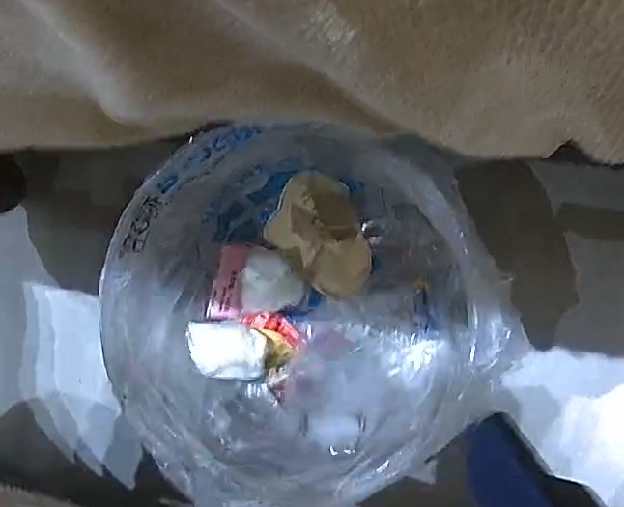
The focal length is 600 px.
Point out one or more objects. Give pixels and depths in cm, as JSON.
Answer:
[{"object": "bag", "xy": [299, 325], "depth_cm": 47.2}]

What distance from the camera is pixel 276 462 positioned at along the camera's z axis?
401mm

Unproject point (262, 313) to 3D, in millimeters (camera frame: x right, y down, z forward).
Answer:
(-39, 47, 469)

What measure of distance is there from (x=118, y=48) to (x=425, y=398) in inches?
14.95

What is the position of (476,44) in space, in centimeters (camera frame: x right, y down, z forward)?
(2.6, -3.1, 8.4)

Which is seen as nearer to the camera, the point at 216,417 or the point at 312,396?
the point at 216,417

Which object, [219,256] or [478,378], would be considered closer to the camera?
[478,378]

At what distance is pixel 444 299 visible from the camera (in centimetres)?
43.3

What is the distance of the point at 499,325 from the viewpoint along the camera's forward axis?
0.312 metres

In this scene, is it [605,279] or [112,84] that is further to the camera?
[605,279]

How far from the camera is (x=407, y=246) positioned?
45.0cm

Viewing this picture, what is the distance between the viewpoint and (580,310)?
1.419 feet

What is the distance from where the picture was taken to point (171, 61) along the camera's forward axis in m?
0.103

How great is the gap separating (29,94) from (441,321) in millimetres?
362

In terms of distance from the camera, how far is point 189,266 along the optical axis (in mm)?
447

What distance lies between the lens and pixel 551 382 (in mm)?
439

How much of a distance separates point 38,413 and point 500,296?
496mm

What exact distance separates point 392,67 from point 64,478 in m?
0.606
